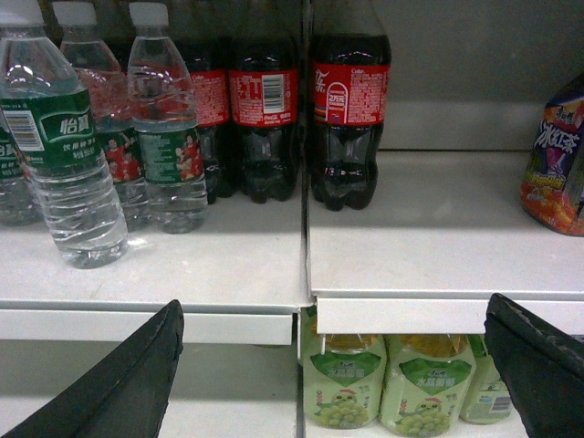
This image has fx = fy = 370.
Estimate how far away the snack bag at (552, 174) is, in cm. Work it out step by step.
True size ~ 13.7 cm
Endpoints: (552, 99), (552, 228)
Size in pixels = 228 - 99 = 129 px
Distance = focal length * true size / size in pixels = 370 * 13.7 / 129 = 39.3 cm
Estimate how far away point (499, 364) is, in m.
0.093
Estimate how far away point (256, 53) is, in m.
0.379
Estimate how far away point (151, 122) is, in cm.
34.0
